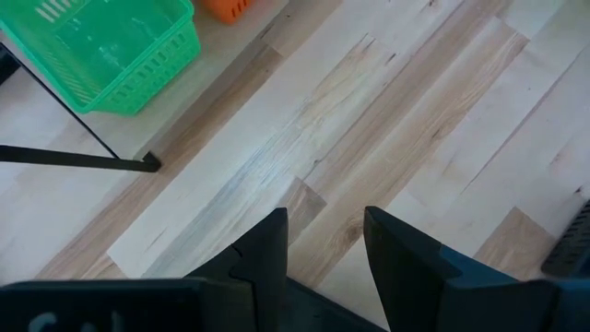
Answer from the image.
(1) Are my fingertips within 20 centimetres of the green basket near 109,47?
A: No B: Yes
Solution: A
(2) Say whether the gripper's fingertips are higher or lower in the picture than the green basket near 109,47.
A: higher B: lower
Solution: B
